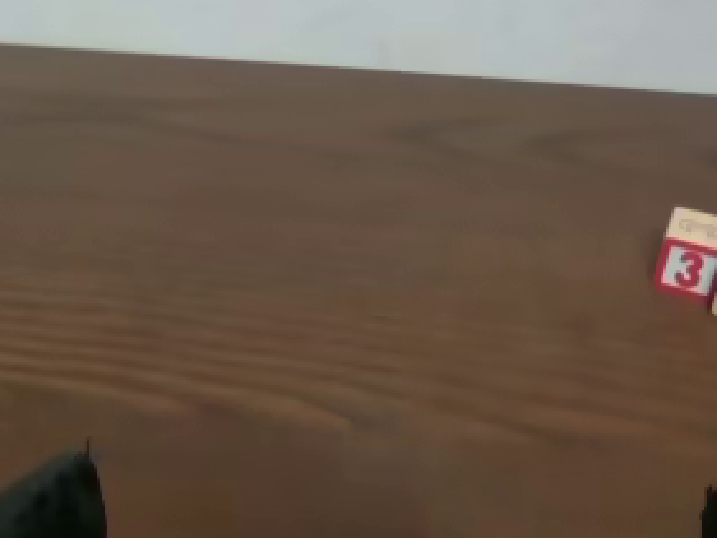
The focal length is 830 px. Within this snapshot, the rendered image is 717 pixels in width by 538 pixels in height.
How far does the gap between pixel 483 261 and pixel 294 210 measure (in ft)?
0.347

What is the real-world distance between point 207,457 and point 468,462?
95 millimetres

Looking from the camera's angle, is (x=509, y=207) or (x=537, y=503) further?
(x=509, y=207)

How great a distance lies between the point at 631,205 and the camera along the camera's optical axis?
0.455 m

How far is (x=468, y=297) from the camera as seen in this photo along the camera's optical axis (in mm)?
388

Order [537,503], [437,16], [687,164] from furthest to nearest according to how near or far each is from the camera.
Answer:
[437,16]
[687,164]
[537,503]

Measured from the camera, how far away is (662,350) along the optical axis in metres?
0.359

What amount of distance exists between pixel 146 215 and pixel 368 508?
0.215 m

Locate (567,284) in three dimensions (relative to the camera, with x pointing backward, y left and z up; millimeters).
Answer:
(-396, -101, -7)

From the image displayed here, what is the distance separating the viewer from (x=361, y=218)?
43.9 centimetres

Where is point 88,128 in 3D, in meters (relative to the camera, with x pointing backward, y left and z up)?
(-0.518, 0.167, 0.087)

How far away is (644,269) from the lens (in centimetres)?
40.7

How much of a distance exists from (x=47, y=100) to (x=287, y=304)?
269mm

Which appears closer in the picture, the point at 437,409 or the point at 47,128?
the point at 437,409

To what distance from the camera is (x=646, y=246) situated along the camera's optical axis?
1.388 ft

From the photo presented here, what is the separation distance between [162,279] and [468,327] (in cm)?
14.5

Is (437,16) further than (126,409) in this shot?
Yes

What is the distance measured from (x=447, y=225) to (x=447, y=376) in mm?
113

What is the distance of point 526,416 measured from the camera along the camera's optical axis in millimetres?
328

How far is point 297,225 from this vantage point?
434mm

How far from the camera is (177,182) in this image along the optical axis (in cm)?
46.6

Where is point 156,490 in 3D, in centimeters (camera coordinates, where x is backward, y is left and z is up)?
(-30.0, 7.0, -7.7)

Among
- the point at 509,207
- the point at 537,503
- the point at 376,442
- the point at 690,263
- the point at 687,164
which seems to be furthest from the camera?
the point at 687,164
